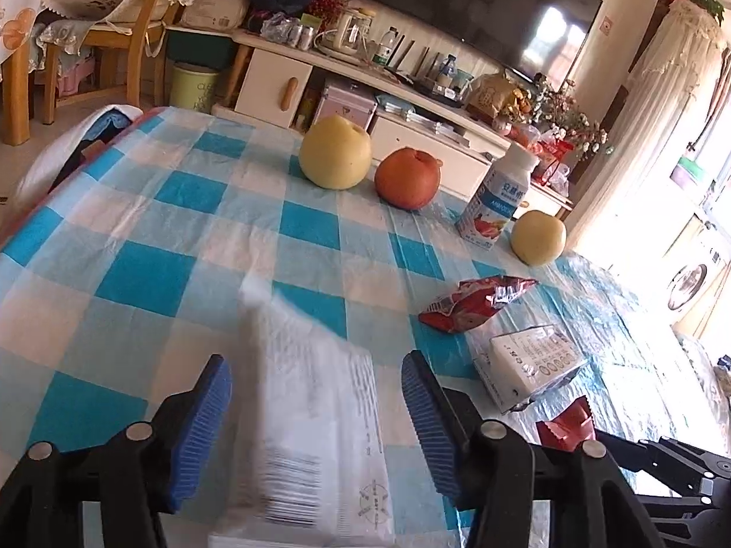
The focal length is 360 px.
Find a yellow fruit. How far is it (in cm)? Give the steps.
Position in the image: (336, 146)
Opposite edges: (304, 138), (368, 170)
Apparent size = √((368 − 304)² + (170 − 138)²) = 72 px
True size ≈ 7.6 cm
Distance = focal length × true size / apparent size = 360 × 7.6 / 72 = 38.0 cm
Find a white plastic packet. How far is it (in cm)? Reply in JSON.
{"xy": [310, 496], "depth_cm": 12.1}
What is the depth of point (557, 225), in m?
0.41
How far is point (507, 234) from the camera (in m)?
0.49
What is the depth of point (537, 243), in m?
0.42
